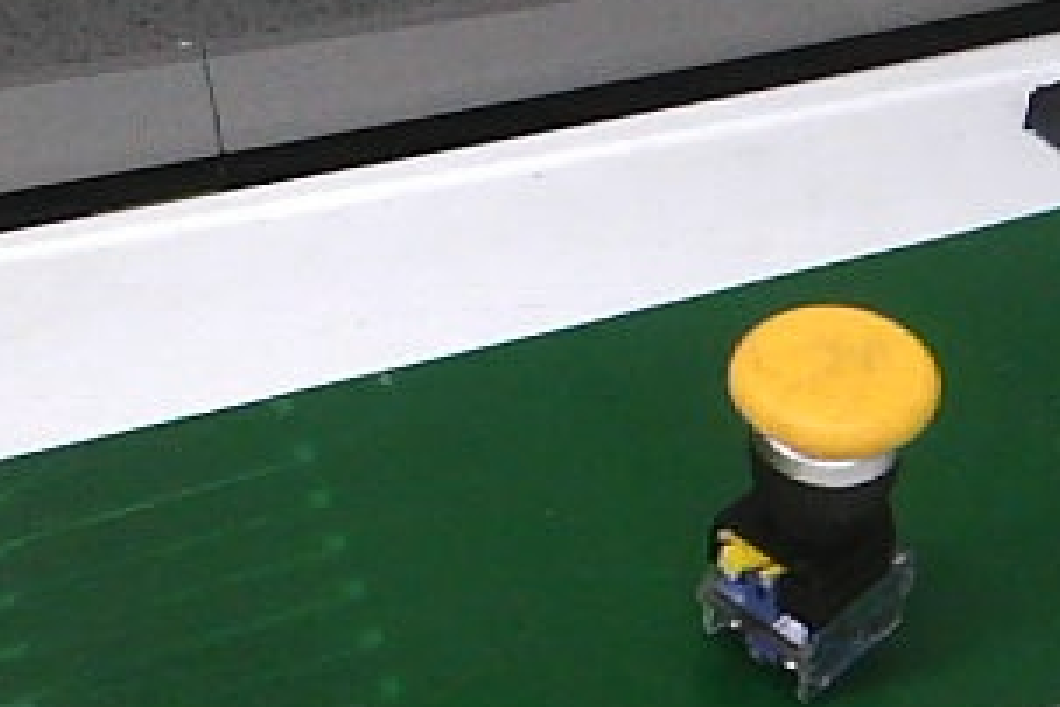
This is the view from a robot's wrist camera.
Is the breadth of the yellow button at <834, 383> smaller than 20 mm? Return a boolean. false
How far does the camera sit from the yellow button at <834, 383>? approximately 301 mm
